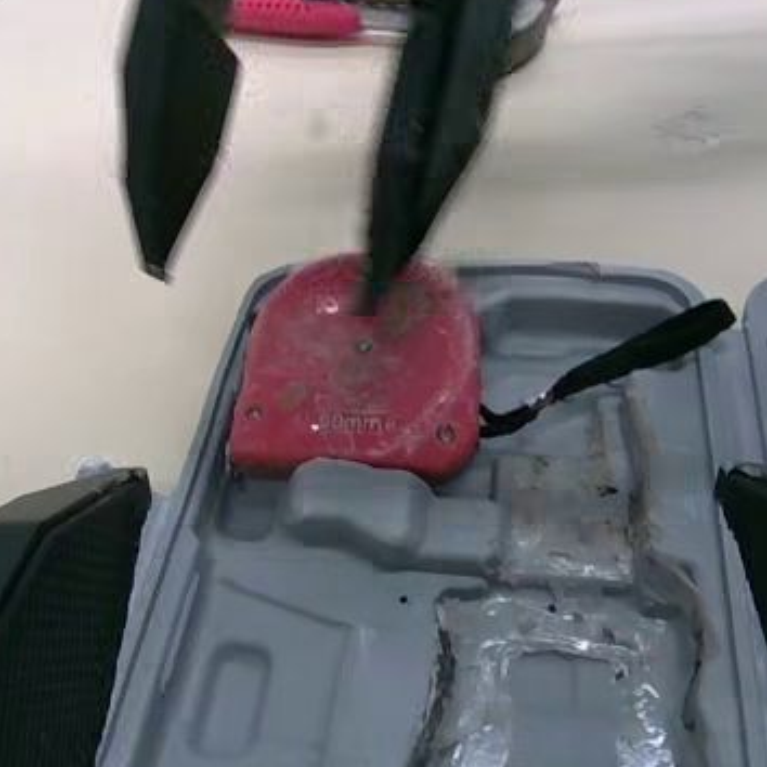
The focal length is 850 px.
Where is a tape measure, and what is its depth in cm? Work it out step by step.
Pixel: (352, 367)
Edges: (246, 362), (480, 371)
Span in pixels = √((480 - 246)² + (371 - 362)²) = 234 px
True span ≈ 5.9 cm
Depth = focal length · true span / span in pixels = 850 · 5.9 / 234 = 21.4 cm
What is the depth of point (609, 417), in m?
0.21
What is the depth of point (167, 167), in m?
0.16
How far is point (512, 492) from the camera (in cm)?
20.0
